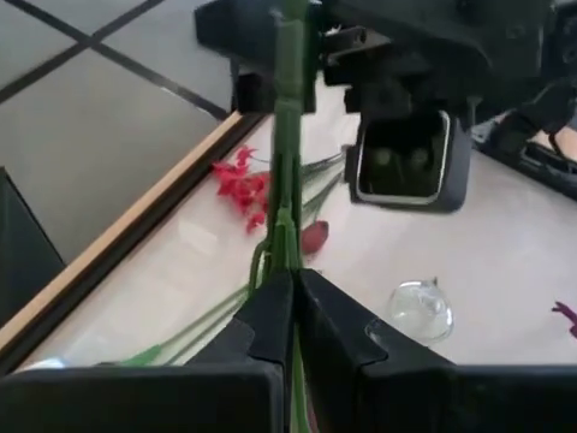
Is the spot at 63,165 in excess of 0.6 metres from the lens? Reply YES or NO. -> YES
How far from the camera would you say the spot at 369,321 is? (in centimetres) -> About 7.4 centimetres from the camera.
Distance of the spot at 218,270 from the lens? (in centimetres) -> Close to 48.1 centimetres.
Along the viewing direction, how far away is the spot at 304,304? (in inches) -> 3.5 inches from the camera.
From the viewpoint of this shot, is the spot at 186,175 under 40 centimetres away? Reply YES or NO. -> NO
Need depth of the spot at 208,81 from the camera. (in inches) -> The spot at 208,81 sits about 74.5 inches away.
